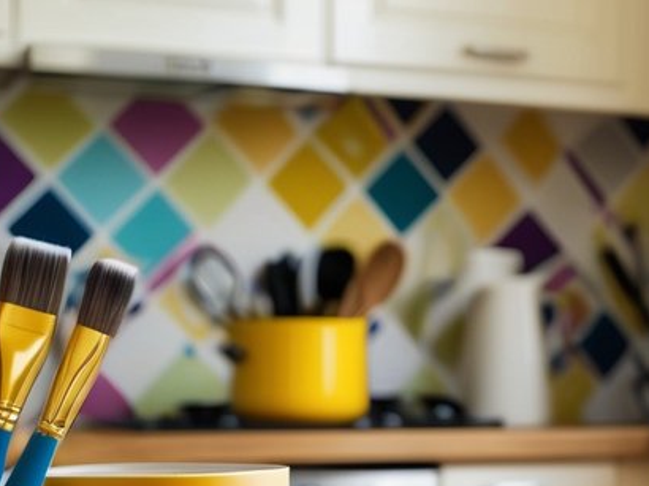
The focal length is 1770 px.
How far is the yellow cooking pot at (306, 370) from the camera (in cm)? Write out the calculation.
Edge pixels: (231, 371), (368, 370)
Real size ~ 24.7 cm
Size in the image = sqrt((368 - 231)**2 + (371 - 370)**2) = 137 px
Depth = focal length * real size / size in the image = 1770 * 24.7 / 137 = 319.1 cm
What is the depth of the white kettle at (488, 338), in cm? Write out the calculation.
Edge pixels: (480, 248), (491, 424)
Real size ~ 35.2 cm
Size in the image = sqrt((491 - 480)**2 + (424 - 248)**2) = 176 px
Depth = focal length * real size / size in the image = 1770 * 35.2 / 176 = 354.0 cm
